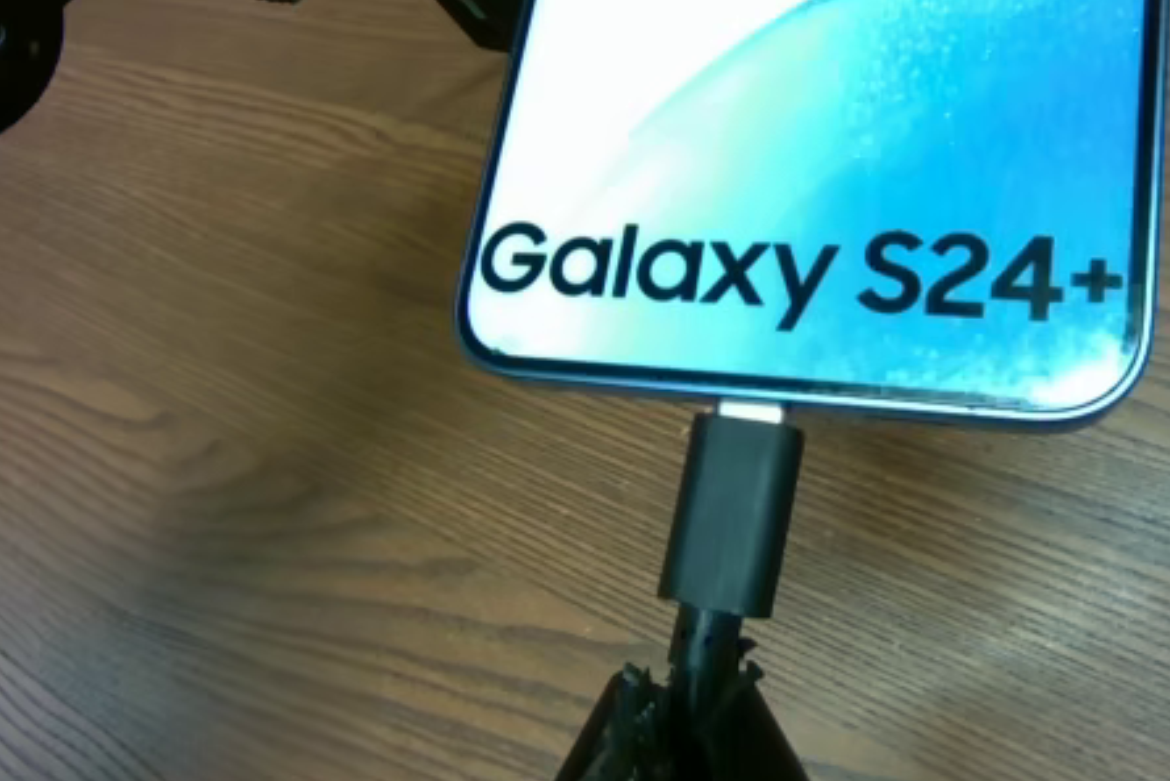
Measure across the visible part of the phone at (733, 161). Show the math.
Real span ≈ 7.2 cm
Edge pixels: (492, 151), (1159, 181)
Span in pixels = sqrt((1159 - 492)^2 + (181 - 151)^2) = 668 px
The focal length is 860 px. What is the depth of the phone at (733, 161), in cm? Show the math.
Distance from the camera = focal length * real span / span in pixels = 860 * 7.2 / 668 = 9.3 cm
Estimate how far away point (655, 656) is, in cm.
27.5
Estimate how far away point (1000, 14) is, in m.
0.09
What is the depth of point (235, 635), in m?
0.33
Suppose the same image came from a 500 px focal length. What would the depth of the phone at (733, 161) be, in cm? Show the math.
Distance from the camera = focal length * real span / span in pixels = 500 * 7.2 / 668 = 5.4 cm
